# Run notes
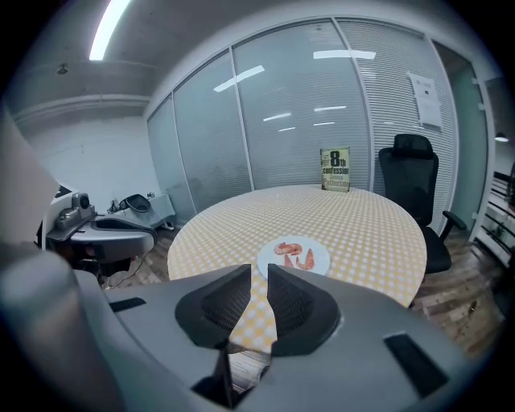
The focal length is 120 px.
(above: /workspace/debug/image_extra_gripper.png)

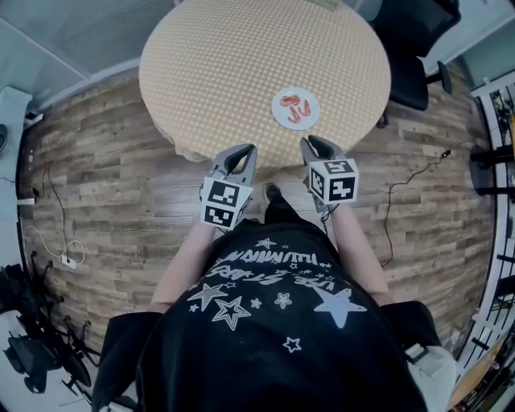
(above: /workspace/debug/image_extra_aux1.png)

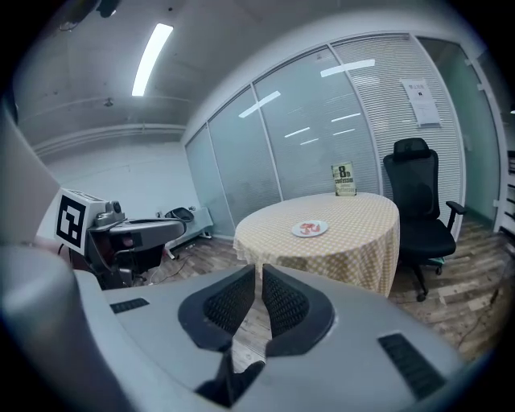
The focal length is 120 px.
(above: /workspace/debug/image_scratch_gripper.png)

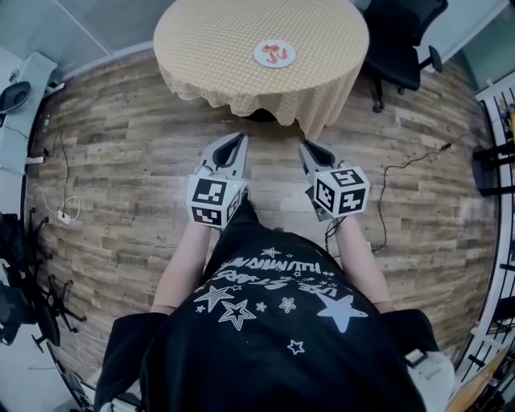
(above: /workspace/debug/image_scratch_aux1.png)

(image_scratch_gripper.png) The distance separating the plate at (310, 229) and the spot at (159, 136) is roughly 349.1 cm.
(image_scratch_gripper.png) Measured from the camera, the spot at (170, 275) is 143.1 cm away.
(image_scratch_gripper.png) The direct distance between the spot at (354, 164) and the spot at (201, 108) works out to 267.4 cm.
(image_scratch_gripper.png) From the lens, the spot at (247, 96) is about 132.7 cm away.
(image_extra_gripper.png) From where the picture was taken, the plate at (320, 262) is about 21.2 cm away.
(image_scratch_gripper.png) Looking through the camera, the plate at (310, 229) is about 47.4 cm away.
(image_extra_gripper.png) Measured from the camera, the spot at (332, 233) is 29.9 cm away.
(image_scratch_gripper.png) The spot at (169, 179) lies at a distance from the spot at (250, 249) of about 279.2 cm.
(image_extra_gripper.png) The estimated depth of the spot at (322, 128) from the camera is 79.6 cm.
